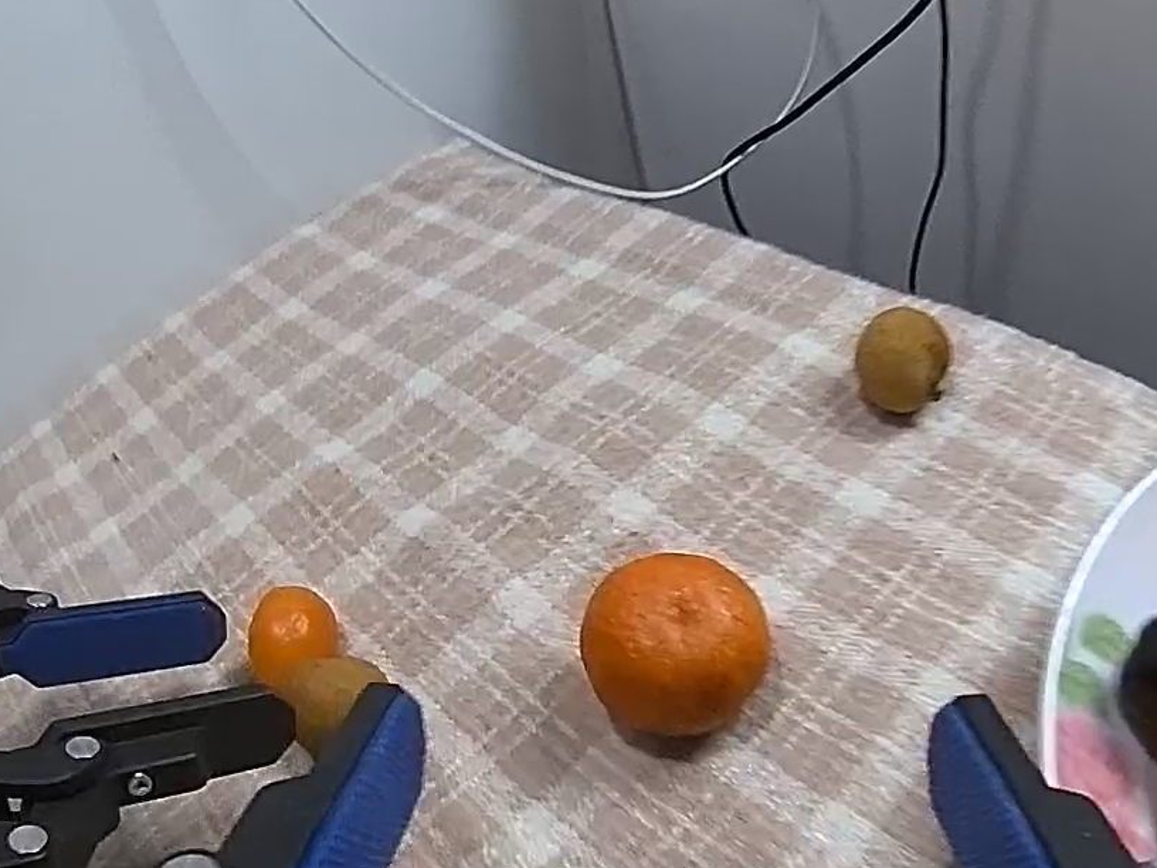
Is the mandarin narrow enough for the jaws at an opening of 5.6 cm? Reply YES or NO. YES.
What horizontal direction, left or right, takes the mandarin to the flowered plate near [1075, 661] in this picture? Right.
